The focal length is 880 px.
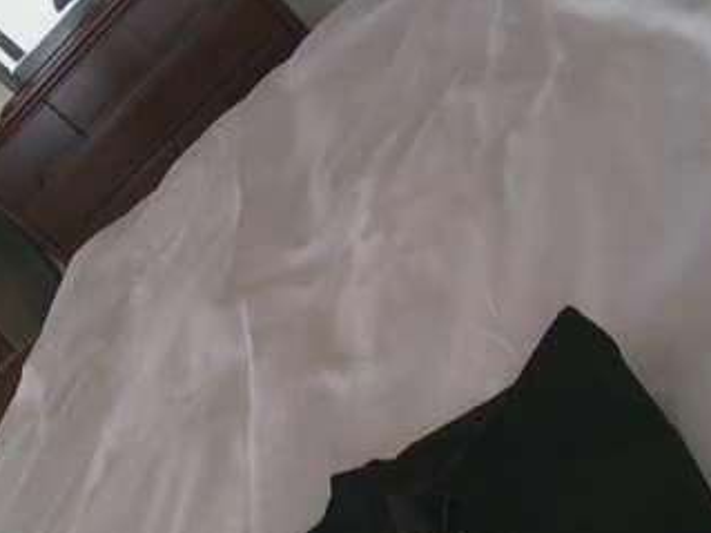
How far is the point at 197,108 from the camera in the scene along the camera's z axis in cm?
274.8

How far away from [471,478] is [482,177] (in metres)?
0.251

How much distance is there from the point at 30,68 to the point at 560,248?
2.909m

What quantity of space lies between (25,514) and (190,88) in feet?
6.857

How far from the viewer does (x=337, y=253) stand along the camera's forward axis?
677 mm

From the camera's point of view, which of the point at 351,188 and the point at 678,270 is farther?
the point at 351,188

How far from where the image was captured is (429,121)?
740mm

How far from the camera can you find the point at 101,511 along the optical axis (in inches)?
25.39

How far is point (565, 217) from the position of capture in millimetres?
477

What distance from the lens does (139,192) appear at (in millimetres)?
2812

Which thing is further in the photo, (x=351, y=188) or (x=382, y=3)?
(x=382, y=3)

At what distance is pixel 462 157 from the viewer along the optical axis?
0.626 m

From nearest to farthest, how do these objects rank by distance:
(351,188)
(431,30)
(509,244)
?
(509,244), (351,188), (431,30)

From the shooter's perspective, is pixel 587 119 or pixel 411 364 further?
pixel 587 119

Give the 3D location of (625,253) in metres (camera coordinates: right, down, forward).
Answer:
(0.133, -0.006, 0.425)

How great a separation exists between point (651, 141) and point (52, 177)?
2550mm

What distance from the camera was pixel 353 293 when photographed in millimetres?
601

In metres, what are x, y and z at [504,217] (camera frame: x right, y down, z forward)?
(0.089, -0.028, 0.518)

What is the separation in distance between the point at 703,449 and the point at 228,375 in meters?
0.414

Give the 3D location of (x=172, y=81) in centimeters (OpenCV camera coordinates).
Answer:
(-54.4, -54.8, 271.4)

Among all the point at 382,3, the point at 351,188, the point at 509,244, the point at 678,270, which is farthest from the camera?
the point at 382,3

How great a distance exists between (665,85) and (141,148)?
2.423 meters

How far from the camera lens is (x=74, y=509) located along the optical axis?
695 mm
